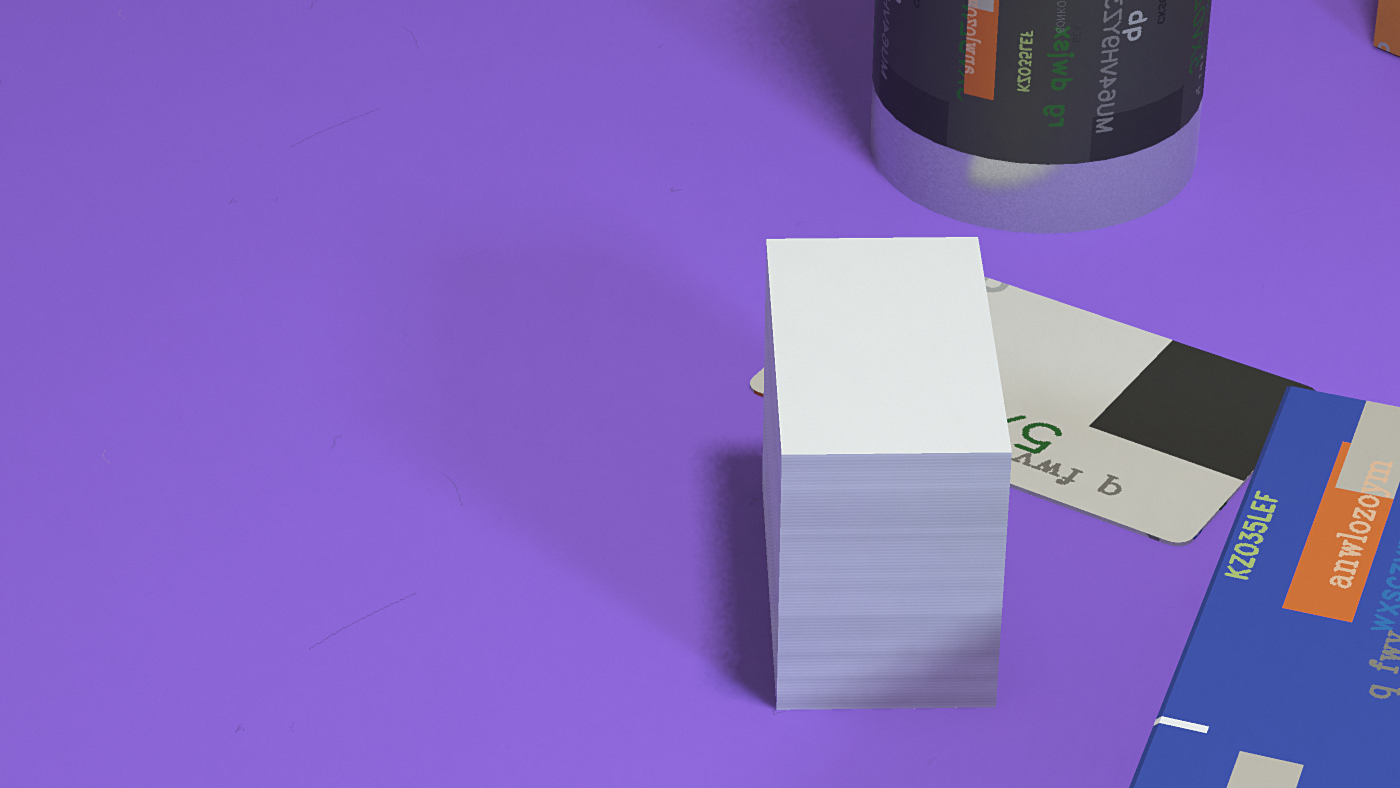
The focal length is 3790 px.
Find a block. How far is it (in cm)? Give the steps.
Pixel: (883, 474)
Edges: (884, 238), (889, 708)
Apparent size = √((889 - 884)² + (708 - 238)²) = 470 px
Actual size ≈ 7.7 cm
Distance = focal length × actual size / apparent size = 3790 × 7.7 / 470 = 62.1 cm
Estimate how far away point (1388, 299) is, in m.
0.69
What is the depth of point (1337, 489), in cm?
57.4
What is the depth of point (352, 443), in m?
0.65
